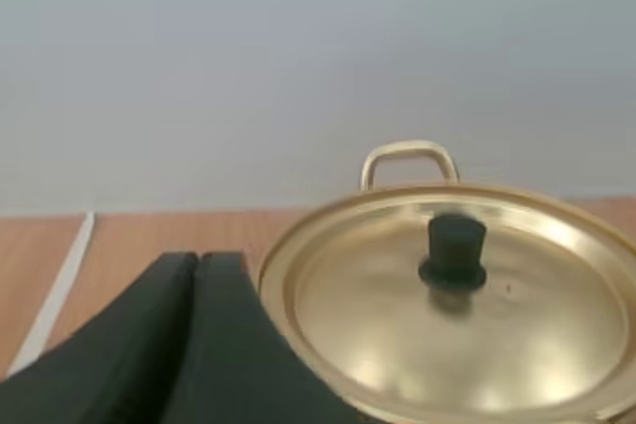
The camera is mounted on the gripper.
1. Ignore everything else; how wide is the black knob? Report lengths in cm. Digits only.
2.1
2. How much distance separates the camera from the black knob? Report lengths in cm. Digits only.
28.5
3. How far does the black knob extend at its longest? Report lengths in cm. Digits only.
3.1
